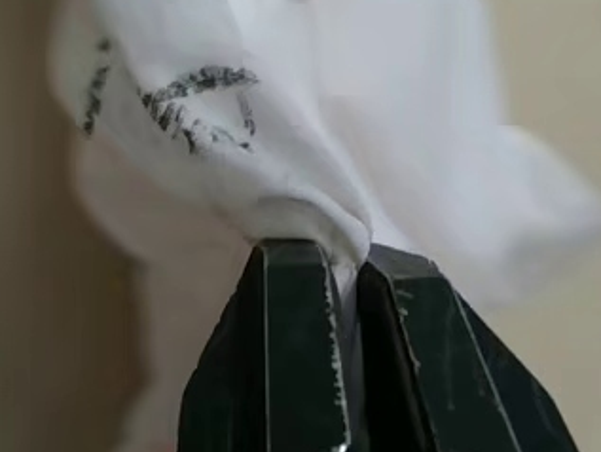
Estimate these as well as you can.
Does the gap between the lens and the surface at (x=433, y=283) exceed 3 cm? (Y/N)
Y
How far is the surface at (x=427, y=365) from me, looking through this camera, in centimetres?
Approximately 6.8 cm
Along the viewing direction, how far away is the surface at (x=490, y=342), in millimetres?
Approximately 72 mm
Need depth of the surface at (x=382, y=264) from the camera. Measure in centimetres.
Approximately 8.1 cm
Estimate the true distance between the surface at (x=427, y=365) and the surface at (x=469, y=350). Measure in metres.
Approximately 0.005 m
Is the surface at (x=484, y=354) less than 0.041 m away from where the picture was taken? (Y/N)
N
